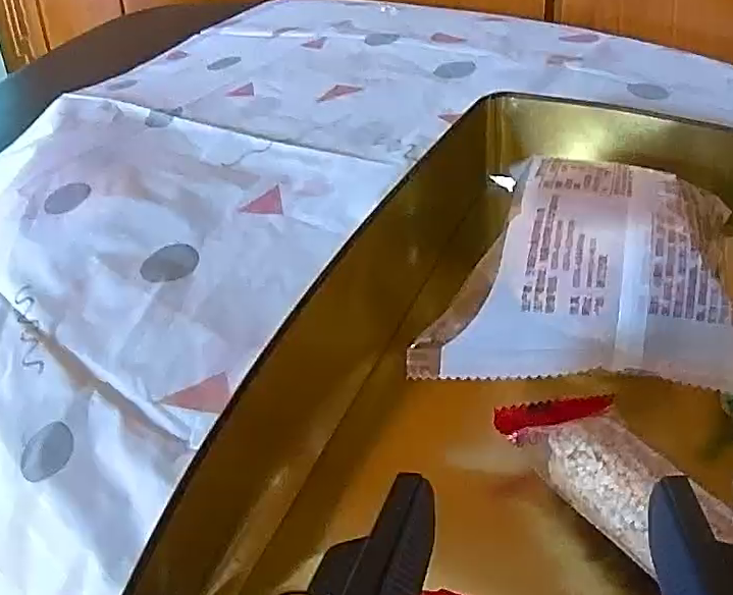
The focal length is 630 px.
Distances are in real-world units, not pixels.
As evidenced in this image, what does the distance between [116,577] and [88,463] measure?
49 millimetres

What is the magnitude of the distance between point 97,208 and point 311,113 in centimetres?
15.2

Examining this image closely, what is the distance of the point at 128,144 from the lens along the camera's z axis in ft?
1.302

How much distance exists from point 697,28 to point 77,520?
0.541m

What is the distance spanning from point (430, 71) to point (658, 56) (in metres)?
0.177

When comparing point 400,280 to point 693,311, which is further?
point 400,280

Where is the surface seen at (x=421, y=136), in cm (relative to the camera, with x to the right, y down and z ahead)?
(2.9, -9.4, 35.6)

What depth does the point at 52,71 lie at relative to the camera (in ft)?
2.084

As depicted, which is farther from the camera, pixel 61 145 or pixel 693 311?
pixel 61 145

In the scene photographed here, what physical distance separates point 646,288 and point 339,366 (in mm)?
102

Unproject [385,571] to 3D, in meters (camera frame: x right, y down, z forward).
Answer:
(0.001, 0.039, 0.084)

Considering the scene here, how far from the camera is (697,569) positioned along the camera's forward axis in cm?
7.2

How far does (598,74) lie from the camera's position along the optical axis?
393 millimetres

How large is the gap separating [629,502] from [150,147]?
1.186ft

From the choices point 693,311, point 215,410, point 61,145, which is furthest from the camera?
point 61,145

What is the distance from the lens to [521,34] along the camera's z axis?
1.552ft

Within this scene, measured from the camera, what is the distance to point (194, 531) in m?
0.150

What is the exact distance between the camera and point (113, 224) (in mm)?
325

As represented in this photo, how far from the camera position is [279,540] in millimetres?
181

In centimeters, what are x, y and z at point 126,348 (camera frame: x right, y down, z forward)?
(-10.5, 2.1, 25.7)

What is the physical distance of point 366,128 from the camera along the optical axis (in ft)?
1.223

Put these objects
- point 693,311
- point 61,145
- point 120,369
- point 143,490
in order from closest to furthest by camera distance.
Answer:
point 693,311 → point 143,490 → point 120,369 → point 61,145

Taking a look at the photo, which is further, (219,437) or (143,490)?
(143,490)
